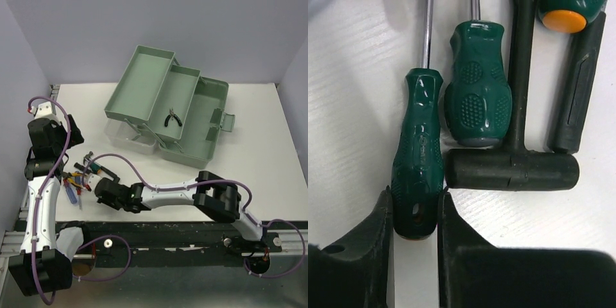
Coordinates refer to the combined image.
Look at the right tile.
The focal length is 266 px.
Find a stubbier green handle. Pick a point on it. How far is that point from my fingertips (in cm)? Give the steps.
Where the fingertips would meet: pixel (419, 198), depth ≈ 14.9 cm
Stubbier green handle: pixel (478, 101), depth ≈ 12.3 cm
Ahead = object depth - fingertip depth = 12.3 - 14.9 = -2.6 cm
Right of the fingertips ≈ 2.9 cm
Down from the fingertips ≈ -4.8 cm
Total distance = √(ahead² + right² + down²) = √((-2.6)² + 2.9² + (-4.8)²) = 6.2 cm
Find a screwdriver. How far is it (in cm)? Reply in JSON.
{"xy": [418, 144], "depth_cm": 12.7}
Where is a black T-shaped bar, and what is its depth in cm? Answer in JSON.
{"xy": [512, 169], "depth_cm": 13.8}
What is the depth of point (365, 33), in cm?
13.7
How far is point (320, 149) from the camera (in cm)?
14.1
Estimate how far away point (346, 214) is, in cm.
14.7
